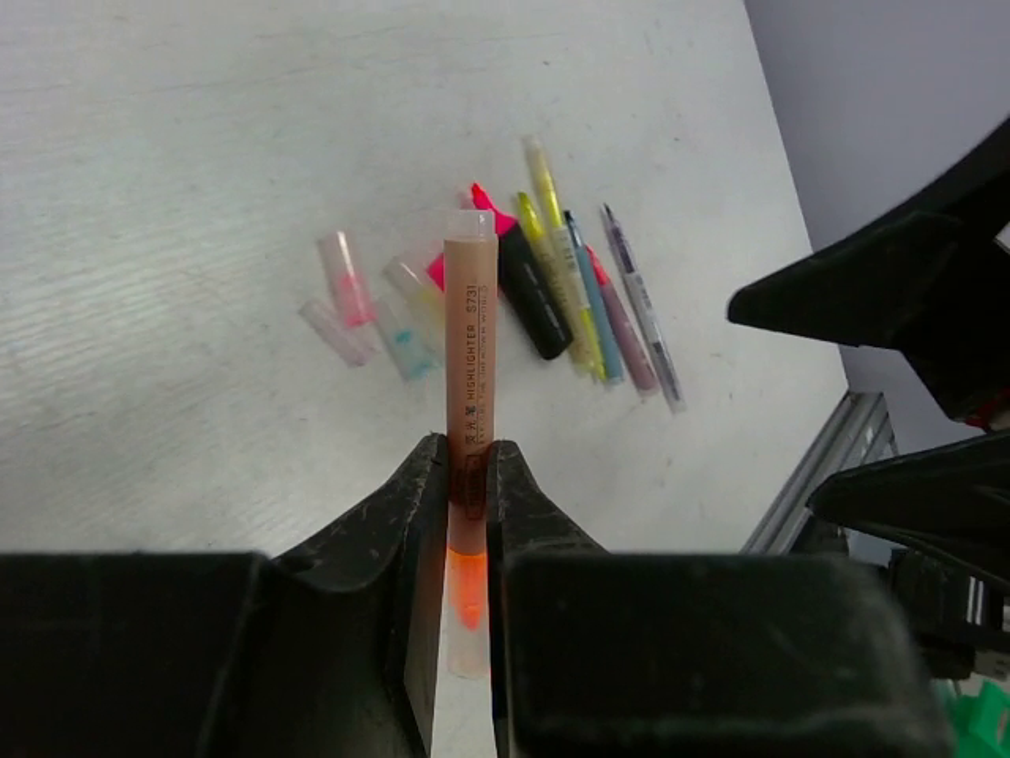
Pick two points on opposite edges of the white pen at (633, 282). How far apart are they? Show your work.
Actual size: about 14.4 cm
Edges: (606, 206), (678, 407)
Size in pixels = sqrt((678 - 606)^2 + (407 - 206)^2) = 214 px
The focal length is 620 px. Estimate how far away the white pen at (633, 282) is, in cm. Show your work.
Depth = focal length * actual size / size in pixels = 620 * 14.4 / 214 = 41.7 cm
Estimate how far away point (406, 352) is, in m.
0.278
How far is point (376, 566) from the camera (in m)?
0.074
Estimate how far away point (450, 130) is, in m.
0.310
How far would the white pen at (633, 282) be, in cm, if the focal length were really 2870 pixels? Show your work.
Depth = focal length * actual size / size in pixels = 2870 * 14.4 / 214 = 193.1 cm
